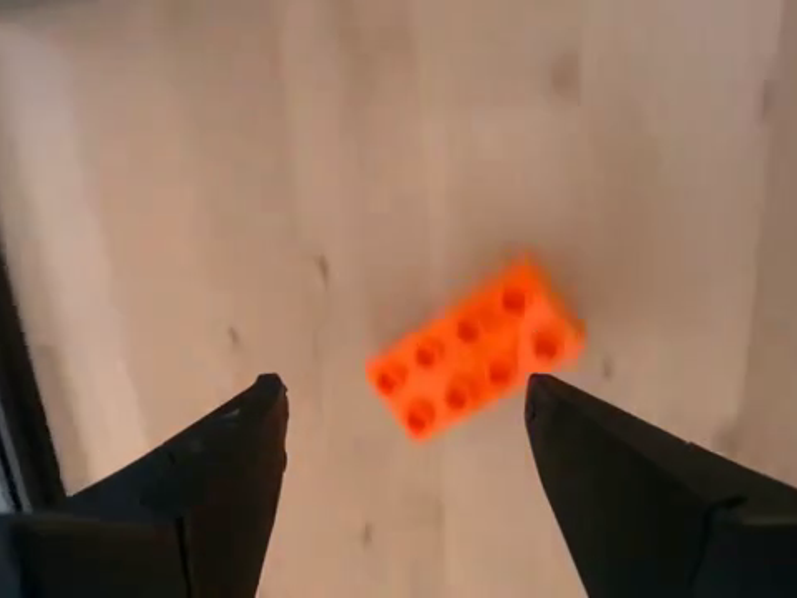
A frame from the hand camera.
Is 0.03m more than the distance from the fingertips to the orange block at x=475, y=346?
No
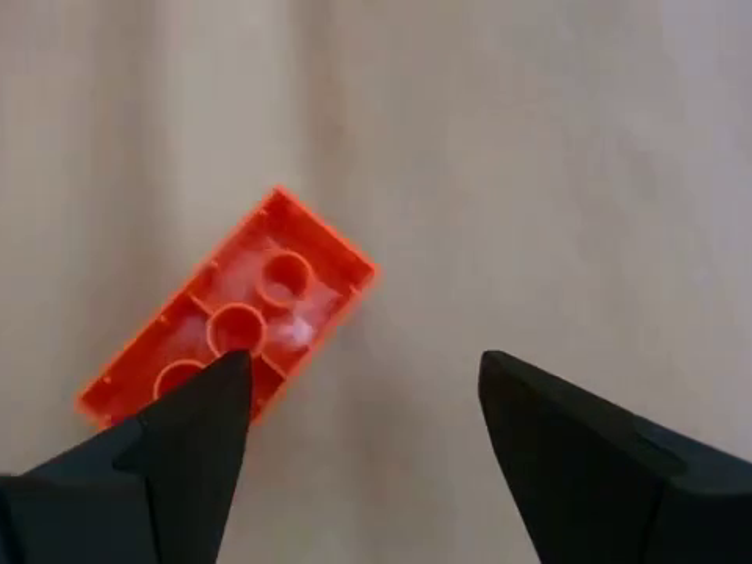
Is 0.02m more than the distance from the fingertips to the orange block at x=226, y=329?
No
